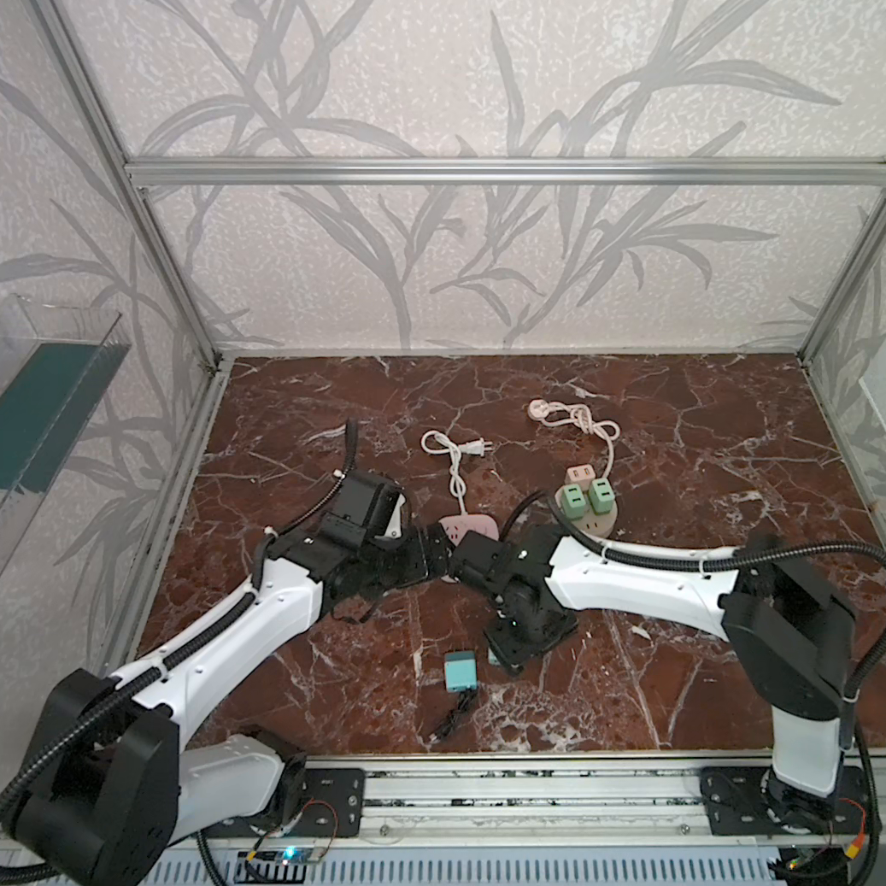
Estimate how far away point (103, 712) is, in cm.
41.3
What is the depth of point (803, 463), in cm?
108.4
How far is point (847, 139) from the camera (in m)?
0.959
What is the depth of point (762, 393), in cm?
118.0
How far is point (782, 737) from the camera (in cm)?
59.9
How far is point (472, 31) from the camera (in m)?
0.841
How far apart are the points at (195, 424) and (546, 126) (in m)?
0.816
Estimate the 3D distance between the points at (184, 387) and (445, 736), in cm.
80.8
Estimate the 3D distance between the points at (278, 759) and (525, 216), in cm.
84.6
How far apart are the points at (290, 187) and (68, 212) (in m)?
0.310
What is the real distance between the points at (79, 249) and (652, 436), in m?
0.945
